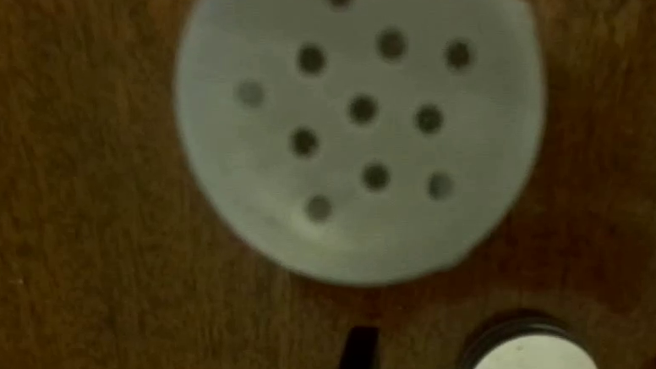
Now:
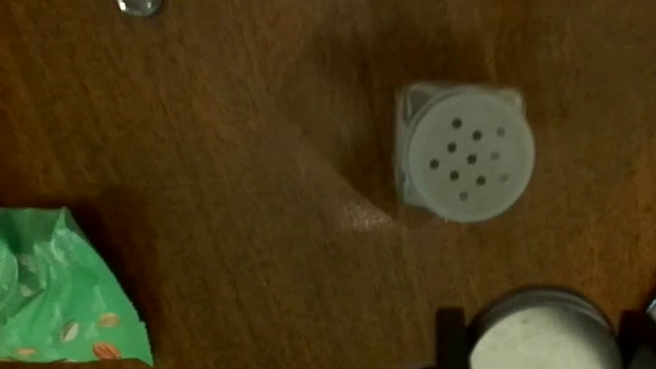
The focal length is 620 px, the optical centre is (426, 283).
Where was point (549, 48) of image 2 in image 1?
[598, 13]
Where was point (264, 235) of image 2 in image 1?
[34, 200]
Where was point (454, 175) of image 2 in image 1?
[306, 143]
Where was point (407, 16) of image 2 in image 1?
out of view
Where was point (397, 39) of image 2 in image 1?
out of view
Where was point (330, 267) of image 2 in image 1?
[143, 284]
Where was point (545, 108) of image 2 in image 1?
[565, 113]
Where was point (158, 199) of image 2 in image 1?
out of view
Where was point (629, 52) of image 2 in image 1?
out of view
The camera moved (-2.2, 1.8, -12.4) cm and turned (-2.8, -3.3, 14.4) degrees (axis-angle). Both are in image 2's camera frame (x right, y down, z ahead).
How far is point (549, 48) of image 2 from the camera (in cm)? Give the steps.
In image 1: (598, 13)
Lens distortion: small
With the camera's turn undone = (598, 13) rotated by (2.8, 3.3, -14.4) degrees = (562, -69)
Parallax in y = -69 − 48 = -117 px
Pixels from centre = -69 − 283 = -352 px
Depth = (focal length × move down − pixels from centre × move ahead) / parallax = (620 × 1.8 − (-352) × (-12.4)) / (-117) = (1116 − 4364.8) / (-117) = -3248.8 / (-117) = 27.8 cm
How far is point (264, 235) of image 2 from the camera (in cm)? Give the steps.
In image 1: (34, 200)
Lens distortion: small
With the camera's turn undone = (34, 200) rotated by (2.8, 3.3, -14.4) degrees = (69, 266)
Parallax in x = 69 − 264 = -195 px
Pixels from centre = 69 − 426 = -357 px
Depth = (focal length × move right − pixels from centre × move ahead) / parallax = (620 × (-2.2) − (-357) × (-12.4)) / (-195) = (-1364 − 4426.8) / (-195) = -5790.8 / (-195) = 29.7 cm
